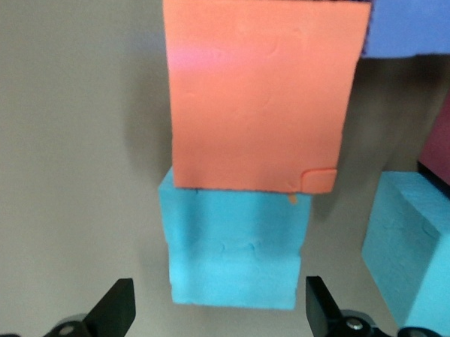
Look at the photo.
### Compute the x-y correction (end-effector frame, no approach) needed to point the gripper at the light blue block seen at (235, 241).
Shift it 9 mm to the right and 37 mm up.

### What move in the gripper's own frame would carry the fingertips to the light blue matte foam cube seen at (417, 23)?
Estimate: 61 mm to the right, 112 mm up and 70 mm back.

### How much should the hand move in the plane normal to the approach direction to point right at the pink block seen at (449, 154)?
114 mm to the right and 71 mm up, roughly.

